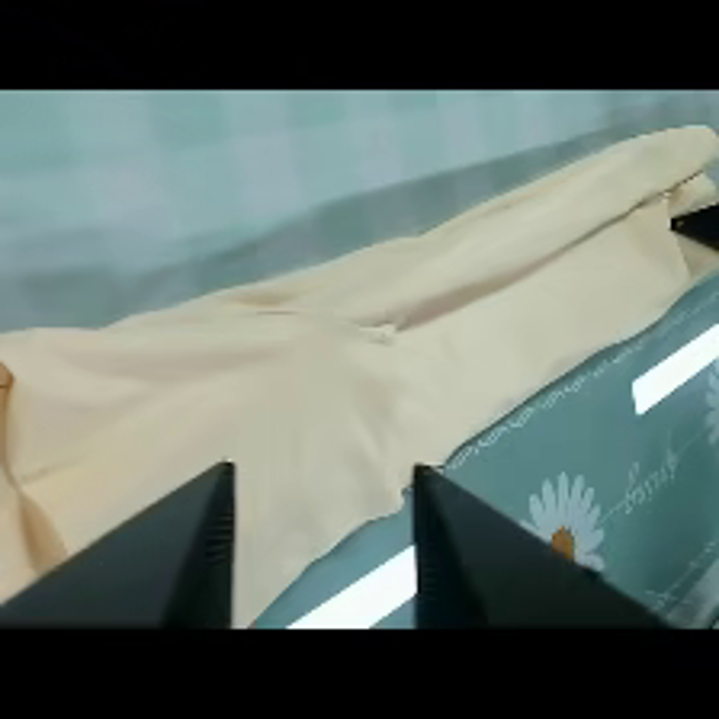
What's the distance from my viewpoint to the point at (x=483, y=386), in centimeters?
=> 49.0 cm or so.
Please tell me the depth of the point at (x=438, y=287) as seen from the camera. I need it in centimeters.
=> Estimated at 46.1 cm.
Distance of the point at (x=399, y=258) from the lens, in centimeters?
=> Its depth is about 44.0 cm.
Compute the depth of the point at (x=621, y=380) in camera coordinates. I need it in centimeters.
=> It's 60.2 cm away.
